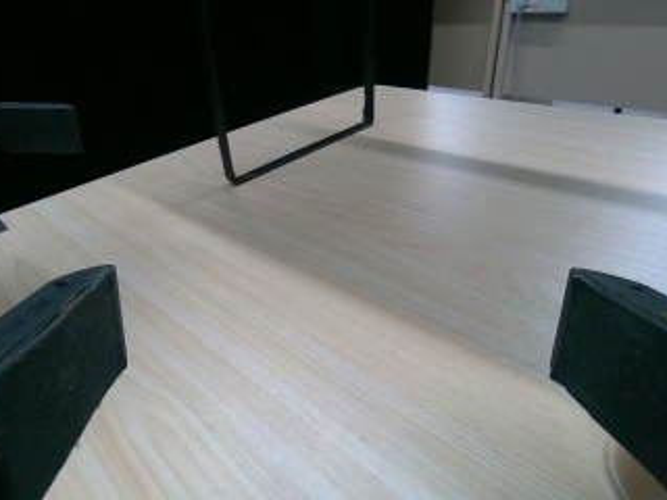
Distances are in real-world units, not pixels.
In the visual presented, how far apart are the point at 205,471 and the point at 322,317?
0.318 feet

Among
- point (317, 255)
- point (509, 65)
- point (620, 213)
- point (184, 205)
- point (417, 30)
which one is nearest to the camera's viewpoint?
point (317, 255)

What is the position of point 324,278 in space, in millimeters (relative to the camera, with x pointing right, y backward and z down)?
(-6, -270, 17)

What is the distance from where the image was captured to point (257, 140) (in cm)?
48.6

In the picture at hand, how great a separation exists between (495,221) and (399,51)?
3.640ft

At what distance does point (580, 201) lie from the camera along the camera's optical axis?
1.117 feet

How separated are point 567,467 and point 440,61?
185.8 centimetres

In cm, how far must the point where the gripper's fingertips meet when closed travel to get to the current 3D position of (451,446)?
10.3

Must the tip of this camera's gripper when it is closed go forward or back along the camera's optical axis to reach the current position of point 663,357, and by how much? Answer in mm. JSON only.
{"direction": "back", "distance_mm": 45}

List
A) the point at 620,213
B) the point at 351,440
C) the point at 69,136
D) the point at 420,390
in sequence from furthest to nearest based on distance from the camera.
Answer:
1. the point at 620,213
2. the point at 69,136
3. the point at 420,390
4. the point at 351,440

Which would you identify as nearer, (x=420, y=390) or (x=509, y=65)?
(x=420, y=390)

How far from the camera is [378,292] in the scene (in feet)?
0.843

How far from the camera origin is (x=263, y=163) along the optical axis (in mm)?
432

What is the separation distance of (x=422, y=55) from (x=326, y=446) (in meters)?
1.366

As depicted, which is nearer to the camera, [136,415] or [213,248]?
[136,415]

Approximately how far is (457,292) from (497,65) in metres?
1.653

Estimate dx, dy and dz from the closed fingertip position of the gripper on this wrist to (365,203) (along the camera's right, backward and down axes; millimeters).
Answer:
(25, -238, -42)

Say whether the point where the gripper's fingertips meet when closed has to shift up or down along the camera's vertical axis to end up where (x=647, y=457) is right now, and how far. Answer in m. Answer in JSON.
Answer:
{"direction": "down", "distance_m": 0.024}

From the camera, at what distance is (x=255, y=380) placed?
20.4cm

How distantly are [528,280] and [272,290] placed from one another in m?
0.144

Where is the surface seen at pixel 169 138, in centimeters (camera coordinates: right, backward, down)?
(-45.3, -121.8, -30.9)

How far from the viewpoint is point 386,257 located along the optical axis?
287 millimetres

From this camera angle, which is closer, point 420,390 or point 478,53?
point 420,390

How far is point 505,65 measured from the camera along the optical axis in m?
1.672

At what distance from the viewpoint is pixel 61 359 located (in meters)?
0.062

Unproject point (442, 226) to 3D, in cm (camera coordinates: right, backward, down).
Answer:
(7.4, -31.7, -1.6)

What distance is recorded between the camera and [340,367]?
0.689 feet
